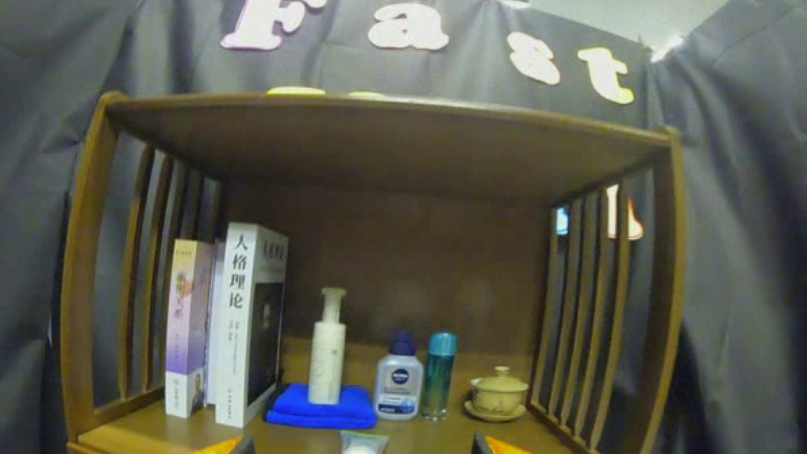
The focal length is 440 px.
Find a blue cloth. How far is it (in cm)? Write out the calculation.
Pixel: (344, 415)
Edge pixels: (272, 404), (372, 409)
Size in the image = √((372 - 272)² + (409 - 404)²) = 100 px
True size ≈ 12.3 cm
Depth = focal length · true size / size in the image = 440 · 12.3 / 100 = 54.1 cm
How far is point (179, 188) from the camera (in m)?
0.543
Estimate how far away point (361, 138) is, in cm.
44.2
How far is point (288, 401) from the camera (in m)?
0.518
